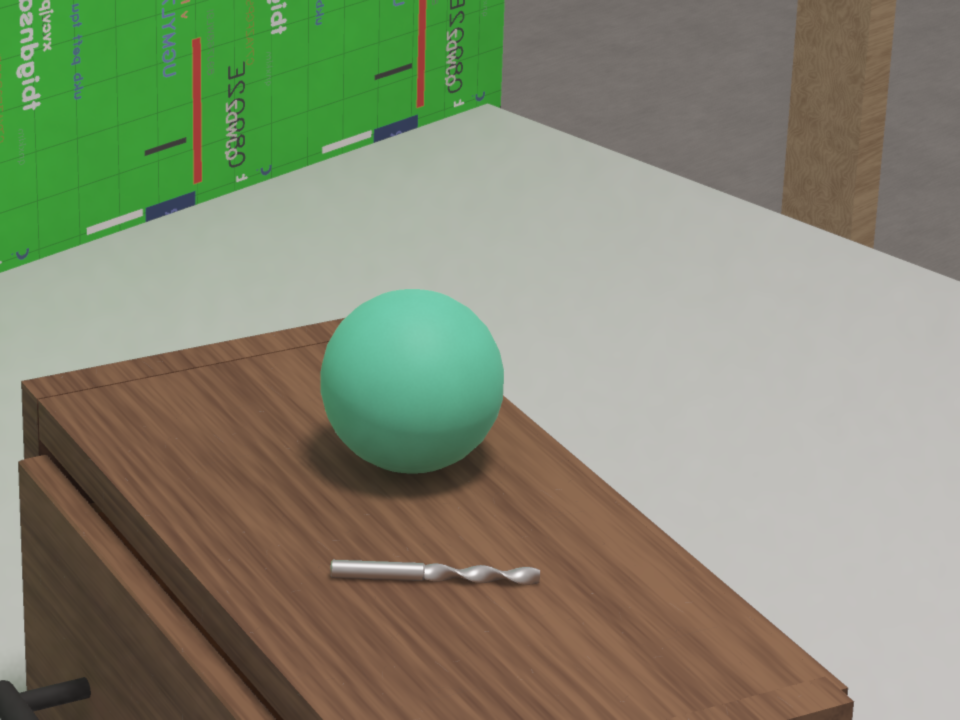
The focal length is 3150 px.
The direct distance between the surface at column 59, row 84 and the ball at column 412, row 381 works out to 24.7 inches.
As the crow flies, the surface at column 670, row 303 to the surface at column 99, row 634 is 24.0 inches.
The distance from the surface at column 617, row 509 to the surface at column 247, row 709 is 6.6 inches.
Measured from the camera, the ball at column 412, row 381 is 43.7 inches away.
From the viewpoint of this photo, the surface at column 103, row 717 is 45.5 inches away.
